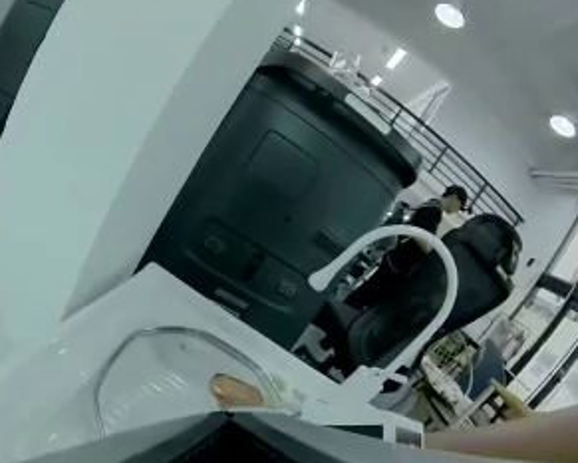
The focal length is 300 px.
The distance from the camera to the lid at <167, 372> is 0.349 m.
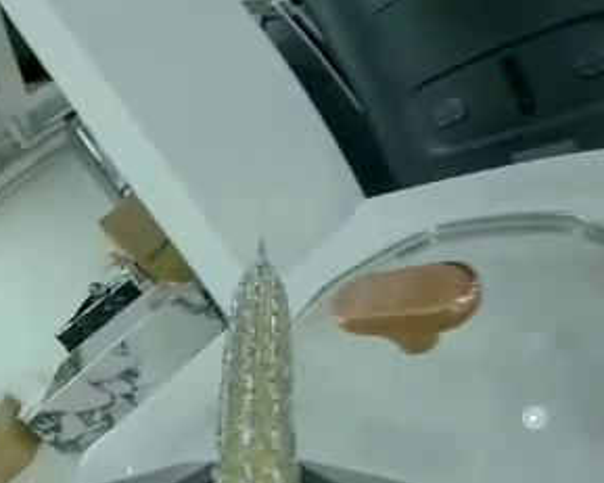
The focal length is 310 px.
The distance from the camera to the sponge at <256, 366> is 0.082 m.
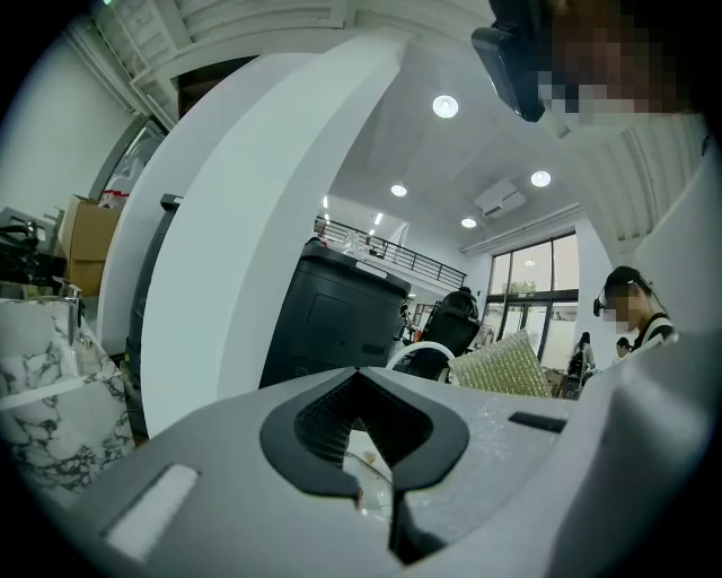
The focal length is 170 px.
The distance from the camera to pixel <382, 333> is 0.723 m.
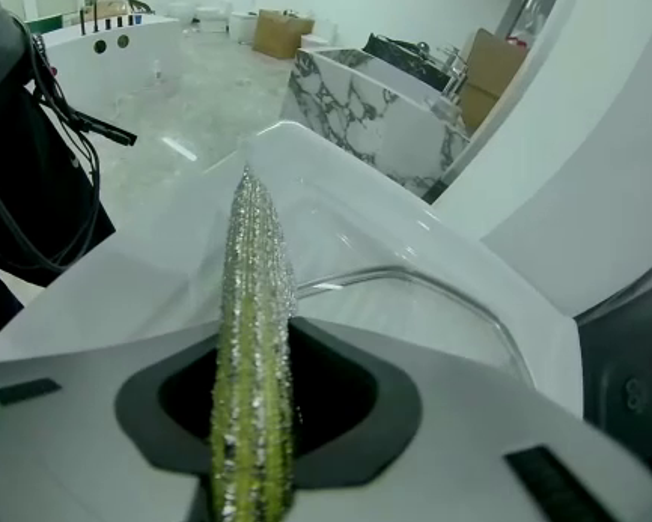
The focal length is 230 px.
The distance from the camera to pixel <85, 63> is 0.600 m.
